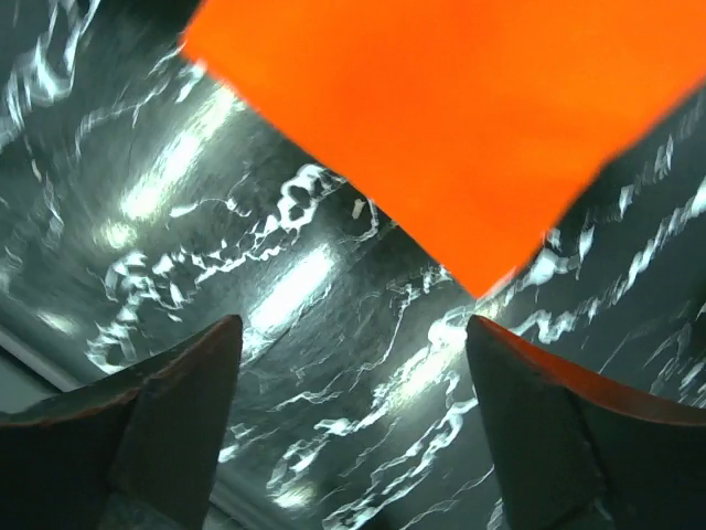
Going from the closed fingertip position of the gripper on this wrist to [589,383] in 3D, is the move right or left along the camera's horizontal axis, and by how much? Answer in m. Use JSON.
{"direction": "right", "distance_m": 0.049}

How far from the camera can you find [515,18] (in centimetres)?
20.9

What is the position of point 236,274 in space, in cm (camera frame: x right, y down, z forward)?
(-7.8, 0.3, 27.7)

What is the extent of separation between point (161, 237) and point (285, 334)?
3.92 inches

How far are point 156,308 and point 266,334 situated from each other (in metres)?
0.074

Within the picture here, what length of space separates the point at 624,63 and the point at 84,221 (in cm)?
31.9

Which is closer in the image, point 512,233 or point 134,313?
point 512,233

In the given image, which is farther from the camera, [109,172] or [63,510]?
[109,172]

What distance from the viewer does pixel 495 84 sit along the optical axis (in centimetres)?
21.6

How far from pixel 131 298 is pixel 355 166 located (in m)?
0.172

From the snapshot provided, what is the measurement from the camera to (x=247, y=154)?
10.18 inches

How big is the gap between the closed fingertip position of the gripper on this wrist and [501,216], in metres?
0.123

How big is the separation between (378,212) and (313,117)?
0.229ft

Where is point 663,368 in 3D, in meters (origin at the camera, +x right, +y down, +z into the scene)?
(0.209, 0.067, 0.292)

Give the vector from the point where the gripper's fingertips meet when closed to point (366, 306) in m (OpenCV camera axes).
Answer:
(0.008, 0.004, 0.133)

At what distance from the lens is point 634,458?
0.060m

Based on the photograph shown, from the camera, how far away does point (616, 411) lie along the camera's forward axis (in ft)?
0.224

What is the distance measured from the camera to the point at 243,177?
10.31 inches

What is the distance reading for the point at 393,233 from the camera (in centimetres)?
27.0

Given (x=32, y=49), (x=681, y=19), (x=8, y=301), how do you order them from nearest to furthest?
(x=681, y=19)
(x=32, y=49)
(x=8, y=301)

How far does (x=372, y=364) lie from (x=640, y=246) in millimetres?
188

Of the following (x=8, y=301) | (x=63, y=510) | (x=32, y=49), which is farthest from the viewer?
(x=8, y=301)

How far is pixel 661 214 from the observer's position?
26.6cm

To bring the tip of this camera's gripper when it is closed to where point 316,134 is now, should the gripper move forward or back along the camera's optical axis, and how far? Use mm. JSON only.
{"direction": "forward", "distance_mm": 82}

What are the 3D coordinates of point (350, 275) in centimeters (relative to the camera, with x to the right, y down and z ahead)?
(-0.5, 0.4, 27.7)

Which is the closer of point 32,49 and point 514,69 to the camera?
point 514,69

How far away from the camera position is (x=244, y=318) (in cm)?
28.5
